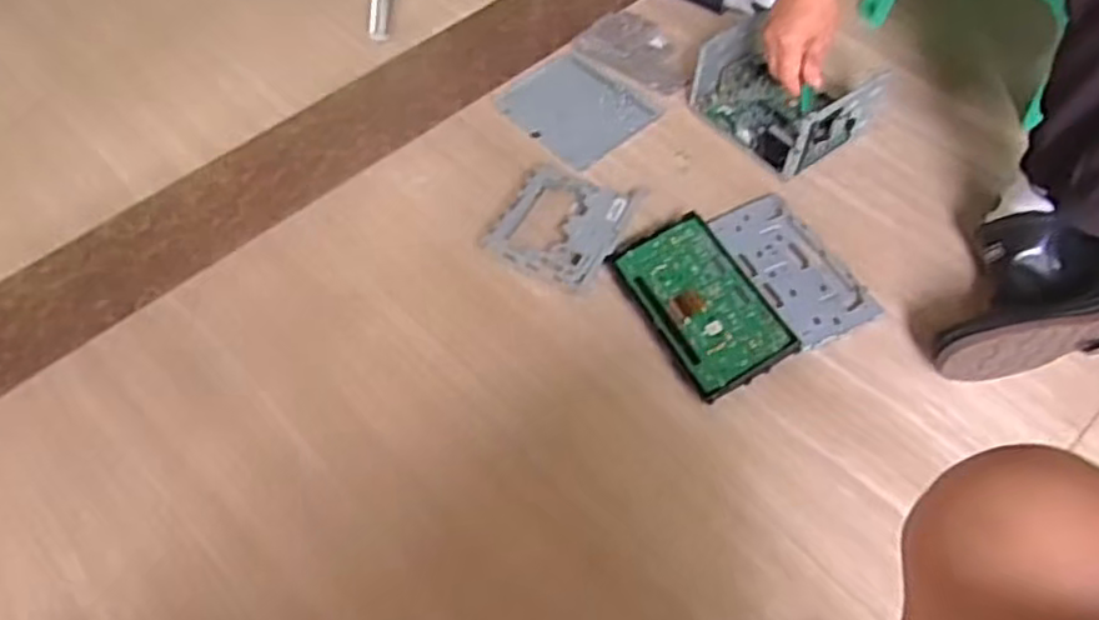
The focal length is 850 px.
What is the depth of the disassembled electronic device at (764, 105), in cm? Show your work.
Edges: (699, 49), (864, 130)
Physical span: about 23.3 cm
Apparent span = sqrt((864 - 699)^2 + (130 - 49)^2) = 184 px
Depth = focal length * physical span / apparent span = 850 * 23.3 / 184 = 107.6 cm
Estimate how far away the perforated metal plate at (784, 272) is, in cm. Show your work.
Edges: (744, 203), (844, 334)
Physical span: about 18.7 cm
Apparent span = sqrt((844 - 744)^2 + (334 - 203)^2) = 165 px
Depth = focal length * physical span / apparent span = 850 * 18.7 / 165 = 96.3 cm
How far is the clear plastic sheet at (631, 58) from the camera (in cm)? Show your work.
Edges: (587, 29), (689, 82)
Physical span: about 16.1 cm
Apparent span = sqrt((689 - 587)^2 + (82 - 29)^2) = 115 px
Depth = focal length * physical span / apparent span = 850 * 16.1 / 115 = 119.0 cm
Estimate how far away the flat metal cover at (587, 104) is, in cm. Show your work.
Edges: (497, 99), (658, 115)
Physical span: about 21.4 cm
Apparent span = sqrt((658 - 497)^2 + (115 - 99)^2) = 162 px
Depth = focal length * physical span / apparent span = 850 * 21.4 / 162 = 112.3 cm
